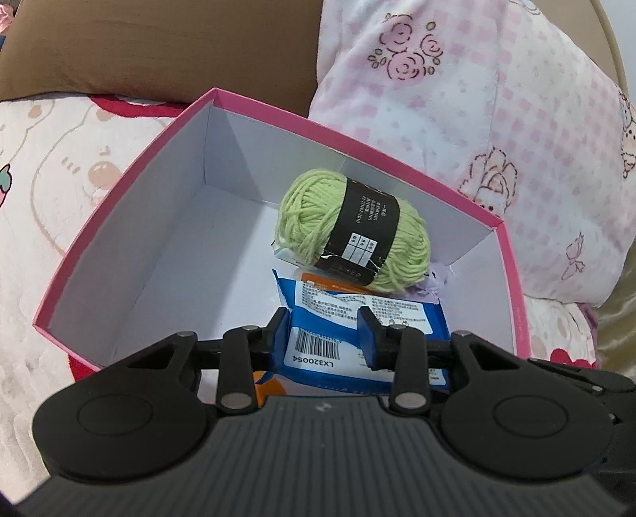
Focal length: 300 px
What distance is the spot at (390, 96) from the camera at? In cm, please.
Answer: 25.6 cm
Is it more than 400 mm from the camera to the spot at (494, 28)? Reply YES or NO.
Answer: NO
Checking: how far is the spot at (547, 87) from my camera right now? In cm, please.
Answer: 23.8 cm
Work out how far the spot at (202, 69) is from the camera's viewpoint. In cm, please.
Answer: 28.1 cm
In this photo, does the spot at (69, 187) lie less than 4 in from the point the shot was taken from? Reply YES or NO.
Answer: NO
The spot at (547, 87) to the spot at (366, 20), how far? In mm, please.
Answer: 228 mm
